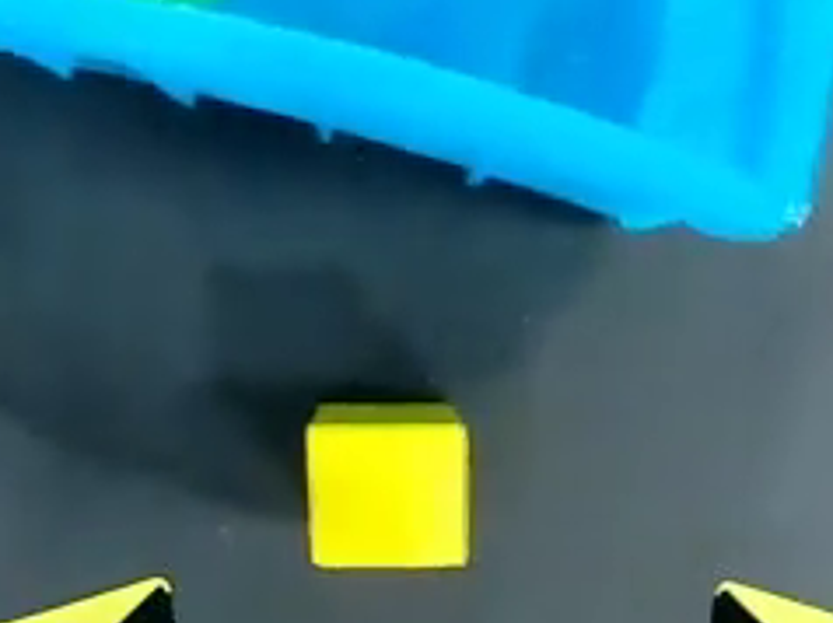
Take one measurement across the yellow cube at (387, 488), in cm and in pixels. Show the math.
Actual size ~ 3.2 cm
Endpoints: (306, 488), (470, 488)
Size in pixels = 470 - 306 = 164 px
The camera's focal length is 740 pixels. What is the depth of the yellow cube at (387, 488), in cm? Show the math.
Distance = focal length * actual size / size in pixels = 740 * 3.2 / 164 = 14.4 cm
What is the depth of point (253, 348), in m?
0.169
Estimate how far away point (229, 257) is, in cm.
16.8
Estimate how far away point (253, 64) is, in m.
0.099
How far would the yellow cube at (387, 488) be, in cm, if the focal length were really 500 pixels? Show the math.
Distance = focal length * actual size / size in pixels = 500 * 3.2 / 164 = 9.8 cm
